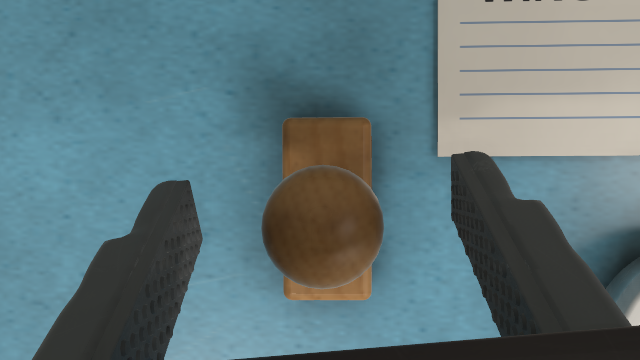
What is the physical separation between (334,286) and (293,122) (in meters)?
0.069

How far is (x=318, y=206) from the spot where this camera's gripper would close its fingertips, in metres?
0.027

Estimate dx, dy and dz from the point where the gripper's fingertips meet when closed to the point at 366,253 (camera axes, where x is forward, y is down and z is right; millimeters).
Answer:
(-24, 13, 10)

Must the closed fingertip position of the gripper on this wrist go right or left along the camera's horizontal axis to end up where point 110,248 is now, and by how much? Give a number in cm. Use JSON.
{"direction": "left", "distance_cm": 4.7}

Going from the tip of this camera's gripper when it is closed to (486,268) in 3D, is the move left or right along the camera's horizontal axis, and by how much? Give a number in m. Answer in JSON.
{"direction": "right", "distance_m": 0.036}

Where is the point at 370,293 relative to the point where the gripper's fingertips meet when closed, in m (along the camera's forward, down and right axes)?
(0.033, 0.033, 0.016)

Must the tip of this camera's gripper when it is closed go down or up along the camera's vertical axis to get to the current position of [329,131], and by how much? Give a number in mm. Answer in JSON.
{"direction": "up", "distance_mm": 21}

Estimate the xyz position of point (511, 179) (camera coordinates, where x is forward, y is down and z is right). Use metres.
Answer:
(0.209, 0.000, 0.069)

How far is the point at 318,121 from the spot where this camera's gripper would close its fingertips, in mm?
39

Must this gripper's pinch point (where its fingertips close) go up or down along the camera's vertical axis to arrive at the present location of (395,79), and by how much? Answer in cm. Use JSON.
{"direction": "up", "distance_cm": 4.1}

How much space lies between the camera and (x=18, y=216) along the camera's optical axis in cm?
21.6

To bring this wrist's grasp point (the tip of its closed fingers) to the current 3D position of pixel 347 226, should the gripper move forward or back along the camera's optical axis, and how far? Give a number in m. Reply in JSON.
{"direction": "back", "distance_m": 0.027}

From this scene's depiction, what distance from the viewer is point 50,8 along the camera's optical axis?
0.212m

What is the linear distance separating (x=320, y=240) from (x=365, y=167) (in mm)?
64

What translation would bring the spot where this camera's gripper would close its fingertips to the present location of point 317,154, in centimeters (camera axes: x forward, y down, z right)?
(3.0, -1.3, -0.2)

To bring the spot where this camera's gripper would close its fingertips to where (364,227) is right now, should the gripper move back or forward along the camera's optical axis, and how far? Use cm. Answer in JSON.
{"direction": "back", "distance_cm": 2.5}

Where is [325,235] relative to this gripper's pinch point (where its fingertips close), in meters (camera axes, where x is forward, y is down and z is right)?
(-0.030, 0.008, 0.001)

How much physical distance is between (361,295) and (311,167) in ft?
0.216

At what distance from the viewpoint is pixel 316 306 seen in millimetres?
213

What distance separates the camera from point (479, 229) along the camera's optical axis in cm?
12.8
